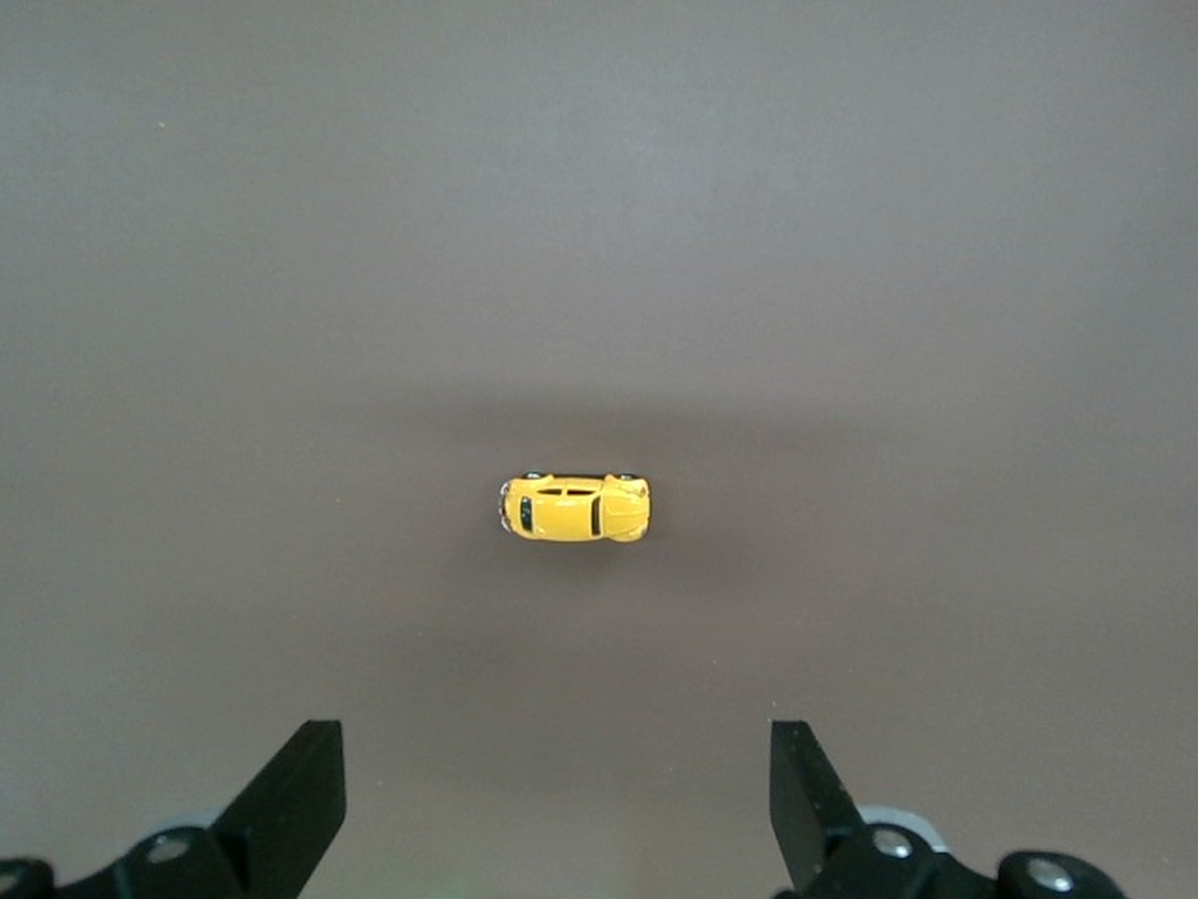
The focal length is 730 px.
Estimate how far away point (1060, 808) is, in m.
0.59
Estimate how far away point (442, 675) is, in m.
0.59
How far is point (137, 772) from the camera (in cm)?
63.3
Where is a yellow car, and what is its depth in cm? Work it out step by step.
Position in the image: (543, 506)
Edge pixels: (500, 506), (648, 506)
Size in pixels = 648 - 500 = 148 px
Actual size ≈ 10.8 cm
Depth = focal length * actual size / size in pixels = 730 * 10.8 / 148 = 53.3 cm
